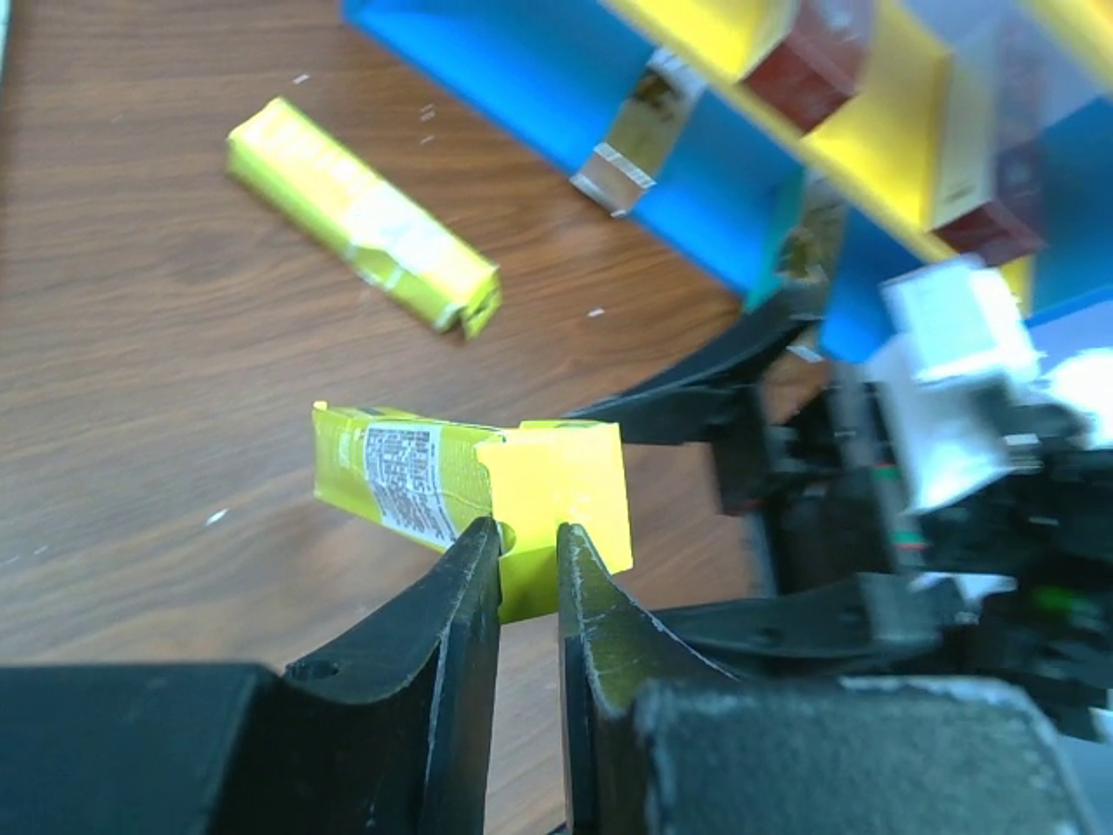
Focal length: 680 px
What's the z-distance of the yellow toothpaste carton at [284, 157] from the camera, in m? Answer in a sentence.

The camera sees the yellow toothpaste carton at [284, 157] at a depth of 0.378 m.

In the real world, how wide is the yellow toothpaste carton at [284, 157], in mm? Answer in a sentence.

To grasp the yellow toothpaste carton at [284, 157], the gripper must open about 52 mm.

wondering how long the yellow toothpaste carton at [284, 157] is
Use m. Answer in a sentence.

The overall length of the yellow toothpaste carton at [284, 157] works out to 0.174 m.

